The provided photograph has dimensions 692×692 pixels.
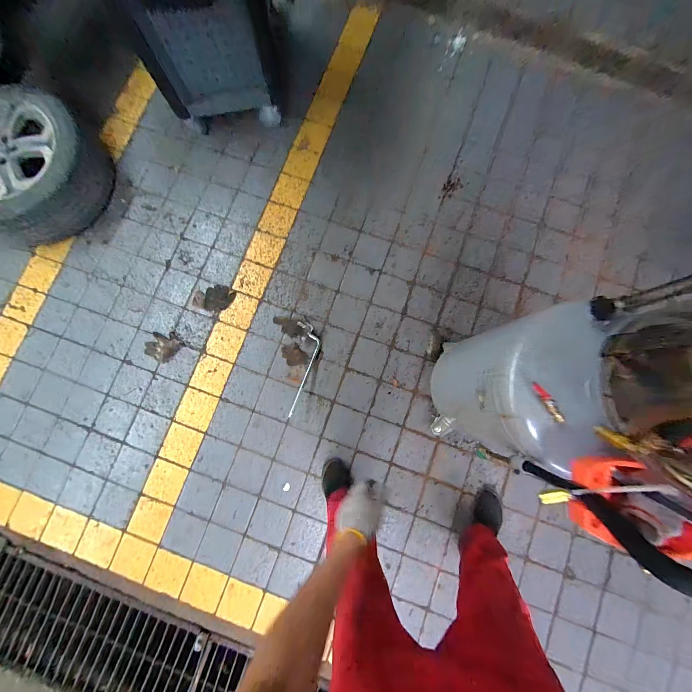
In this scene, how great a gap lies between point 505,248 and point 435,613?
1.538 metres

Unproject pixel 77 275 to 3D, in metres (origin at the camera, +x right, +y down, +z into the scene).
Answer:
(-1.257, -0.327, 1.371)

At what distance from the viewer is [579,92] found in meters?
1.444

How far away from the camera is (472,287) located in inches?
51.65

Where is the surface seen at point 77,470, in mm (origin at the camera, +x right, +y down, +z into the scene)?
(-1142, 529, 1244)

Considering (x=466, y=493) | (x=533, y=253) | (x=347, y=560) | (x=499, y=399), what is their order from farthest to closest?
1. (x=533, y=253)
2. (x=466, y=493)
3. (x=499, y=399)
4. (x=347, y=560)

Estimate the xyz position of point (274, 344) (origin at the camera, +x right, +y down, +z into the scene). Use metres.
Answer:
(-0.317, -0.005, 1.295)

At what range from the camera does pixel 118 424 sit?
1.260 m

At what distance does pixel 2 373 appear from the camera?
1343mm

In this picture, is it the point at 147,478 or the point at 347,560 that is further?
the point at 147,478

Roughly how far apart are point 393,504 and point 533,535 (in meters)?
0.570

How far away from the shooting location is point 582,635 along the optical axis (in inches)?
44.82

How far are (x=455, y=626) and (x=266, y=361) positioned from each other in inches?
40.50

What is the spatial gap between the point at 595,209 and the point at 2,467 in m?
2.891

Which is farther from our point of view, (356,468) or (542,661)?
(356,468)

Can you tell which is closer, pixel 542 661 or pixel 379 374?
pixel 542 661

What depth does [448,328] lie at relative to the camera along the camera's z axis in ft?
4.273

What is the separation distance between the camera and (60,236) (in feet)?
4.594

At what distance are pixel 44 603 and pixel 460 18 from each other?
11.334 feet

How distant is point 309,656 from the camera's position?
381mm

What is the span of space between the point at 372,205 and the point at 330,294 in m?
0.454

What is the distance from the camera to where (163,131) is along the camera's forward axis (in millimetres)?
1446

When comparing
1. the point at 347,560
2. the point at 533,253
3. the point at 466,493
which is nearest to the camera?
the point at 347,560
